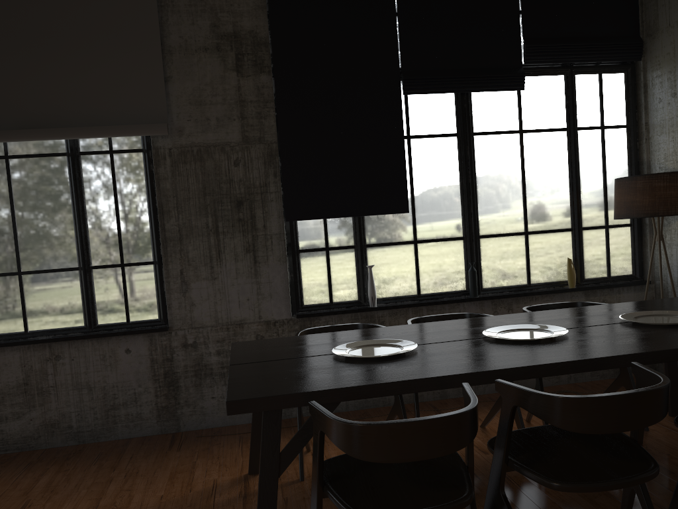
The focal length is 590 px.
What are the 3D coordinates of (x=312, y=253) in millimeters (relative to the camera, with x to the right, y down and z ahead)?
(-255, -194, 5714)

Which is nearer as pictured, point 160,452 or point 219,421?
point 160,452

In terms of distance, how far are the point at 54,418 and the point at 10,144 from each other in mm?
2481

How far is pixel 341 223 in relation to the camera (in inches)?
226

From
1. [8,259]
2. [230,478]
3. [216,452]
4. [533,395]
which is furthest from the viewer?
[8,259]

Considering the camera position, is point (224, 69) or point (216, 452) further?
point (224, 69)

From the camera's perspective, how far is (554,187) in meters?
6.08

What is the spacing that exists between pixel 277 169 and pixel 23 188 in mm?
2276

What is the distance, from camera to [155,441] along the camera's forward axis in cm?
528

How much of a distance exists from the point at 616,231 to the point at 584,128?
1.14 m

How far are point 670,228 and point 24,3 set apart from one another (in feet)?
21.0

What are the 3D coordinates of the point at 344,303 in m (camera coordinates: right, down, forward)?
(0.06, 0.29, 5.78)

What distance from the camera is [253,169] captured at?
18.0ft

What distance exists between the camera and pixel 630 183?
5313 millimetres

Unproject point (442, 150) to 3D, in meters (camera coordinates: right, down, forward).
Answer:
(1.04, -1.23, 5.87)

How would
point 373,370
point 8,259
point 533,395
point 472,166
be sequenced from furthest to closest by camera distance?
point 472,166
point 8,259
point 373,370
point 533,395

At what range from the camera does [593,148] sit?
20.1ft

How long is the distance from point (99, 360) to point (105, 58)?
8.85 feet

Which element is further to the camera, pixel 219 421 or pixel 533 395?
pixel 219 421

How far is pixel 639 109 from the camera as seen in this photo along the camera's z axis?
6.16 meters

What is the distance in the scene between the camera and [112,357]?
17.6 ft

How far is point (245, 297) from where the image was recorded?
553cm

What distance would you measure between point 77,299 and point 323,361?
3.03m
